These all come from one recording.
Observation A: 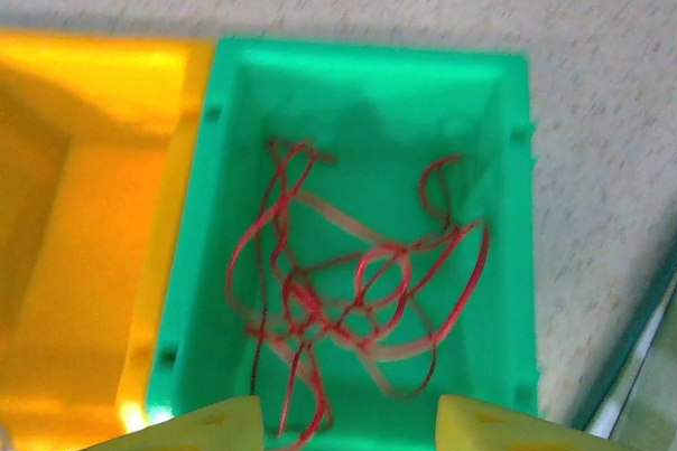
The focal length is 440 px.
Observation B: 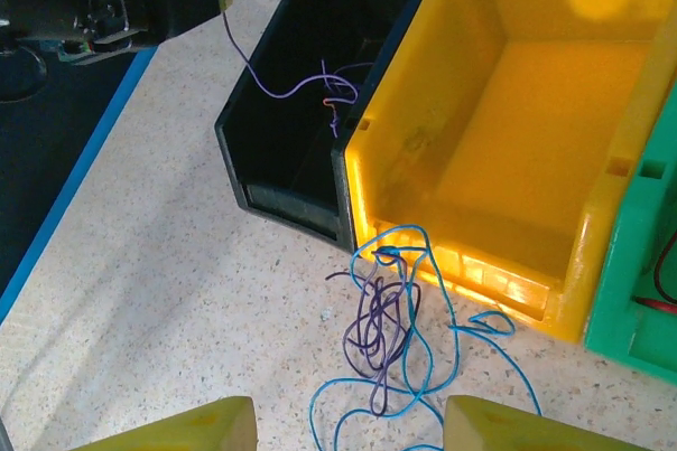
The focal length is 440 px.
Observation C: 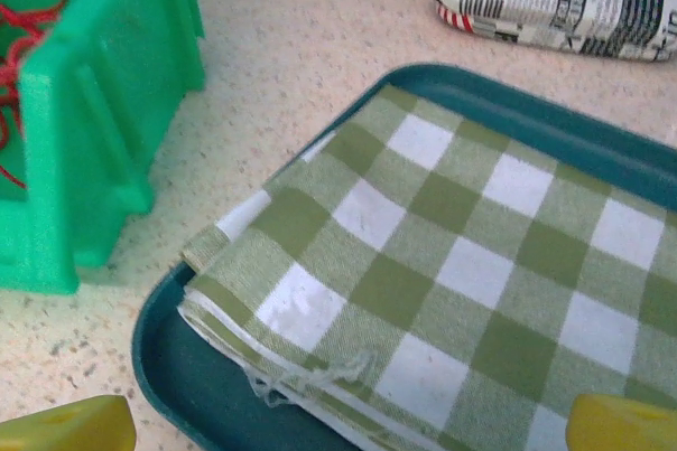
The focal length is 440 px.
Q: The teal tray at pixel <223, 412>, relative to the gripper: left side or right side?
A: left
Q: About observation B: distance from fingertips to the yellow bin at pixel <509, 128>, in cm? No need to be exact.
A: 22 cm
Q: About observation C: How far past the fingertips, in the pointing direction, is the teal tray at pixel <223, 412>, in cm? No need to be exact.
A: 3 cm
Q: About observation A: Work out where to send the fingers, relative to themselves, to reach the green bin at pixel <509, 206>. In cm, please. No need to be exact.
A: right: 6 cm; up: 2 cm; forward: 7 cm
